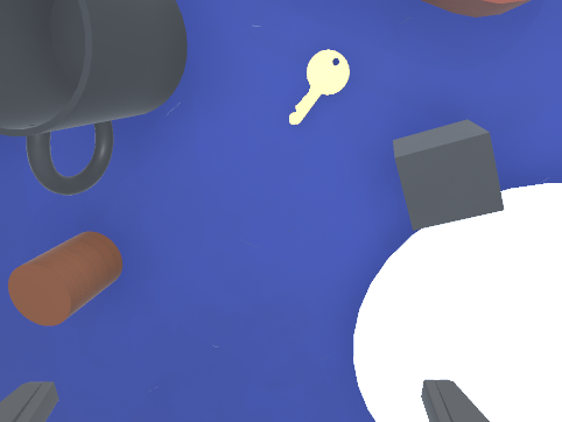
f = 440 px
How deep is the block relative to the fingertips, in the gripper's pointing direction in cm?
12.5 cm
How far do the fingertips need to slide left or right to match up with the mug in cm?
left by 7.0 cm
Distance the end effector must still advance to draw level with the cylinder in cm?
15.9 cm
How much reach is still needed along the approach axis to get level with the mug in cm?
14.0 cm
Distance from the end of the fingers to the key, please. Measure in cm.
19.6 cm
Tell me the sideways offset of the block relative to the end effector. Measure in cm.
right by 8.1 cm
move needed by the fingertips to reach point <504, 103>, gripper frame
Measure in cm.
right by 12.4 cm; up by 2.5 cm; forward by 17.5 cm
